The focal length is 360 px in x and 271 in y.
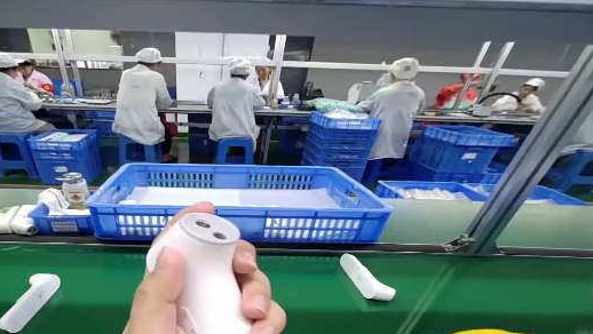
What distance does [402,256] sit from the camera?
0.817 m

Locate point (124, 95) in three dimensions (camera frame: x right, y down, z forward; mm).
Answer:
(-1505, -832, 3295)

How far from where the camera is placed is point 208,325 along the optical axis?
130 mm

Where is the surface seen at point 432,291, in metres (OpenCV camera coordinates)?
(0.320, 0.380, 0.848)

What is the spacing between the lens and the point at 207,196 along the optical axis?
102.8 centimetres

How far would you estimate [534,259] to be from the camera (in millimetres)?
941

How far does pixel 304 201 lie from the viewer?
109.3 cm

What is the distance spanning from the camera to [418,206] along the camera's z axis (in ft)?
6.171

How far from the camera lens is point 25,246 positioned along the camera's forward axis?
655 millimetres

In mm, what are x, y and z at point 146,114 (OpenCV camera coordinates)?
(-1293, -607, 3236)

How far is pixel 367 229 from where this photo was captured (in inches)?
30.24

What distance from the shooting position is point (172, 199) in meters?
1.016
